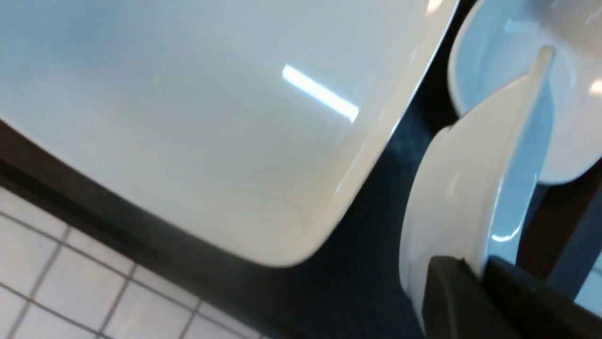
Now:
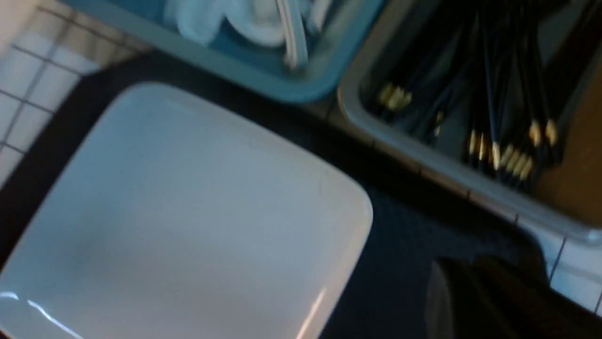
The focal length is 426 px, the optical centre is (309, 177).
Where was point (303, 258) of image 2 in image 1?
[377, 46]
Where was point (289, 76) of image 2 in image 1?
out of view
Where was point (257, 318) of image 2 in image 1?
[317, 112]
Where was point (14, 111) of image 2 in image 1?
out of view
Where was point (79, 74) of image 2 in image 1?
out of view
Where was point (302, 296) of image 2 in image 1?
[372, 92]
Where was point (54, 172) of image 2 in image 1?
out of view
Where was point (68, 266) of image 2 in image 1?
[83, 14]
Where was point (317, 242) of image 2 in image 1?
[397, 28]
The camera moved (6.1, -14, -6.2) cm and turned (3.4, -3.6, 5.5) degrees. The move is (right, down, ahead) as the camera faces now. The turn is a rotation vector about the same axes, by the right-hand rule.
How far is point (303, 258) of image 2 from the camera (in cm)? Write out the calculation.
Same point in image 1: (377, 46)
Lens distortion: small
Corrected for the turn = (377, 46) rotated by (-3.4, 3.6, -5.5) degrees = (392, 65)
Shift in y = 65 − 258 = -193 px
Pixels from centre = 65 − 177 = -112 px
Depth = (focal length × move down − pixels from centre × move ahead) / shift = (426 × (-14) − (-112) × (-6.2)) / (-193) = (-5964 − 694.4) / (-193) = -6658.4 / (-193) = 34.5 cm
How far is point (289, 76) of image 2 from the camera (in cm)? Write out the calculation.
Same point in image 1: out of view, so can't triangulate
Estimated depth ≈ 36.4 cm
